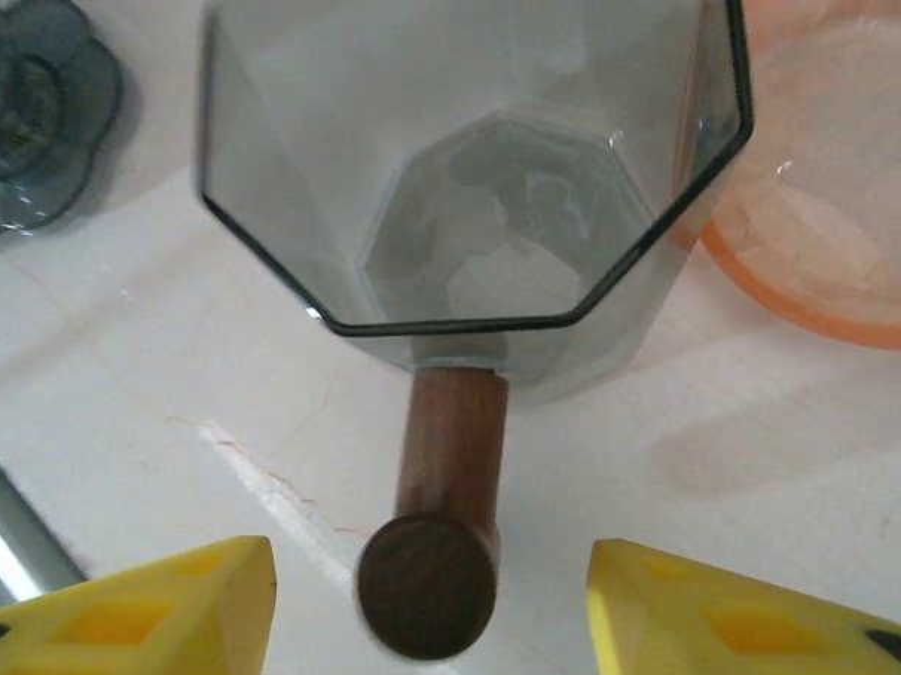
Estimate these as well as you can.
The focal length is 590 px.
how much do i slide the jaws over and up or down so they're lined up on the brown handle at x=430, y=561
0.0 cm left, 1.5 cm up
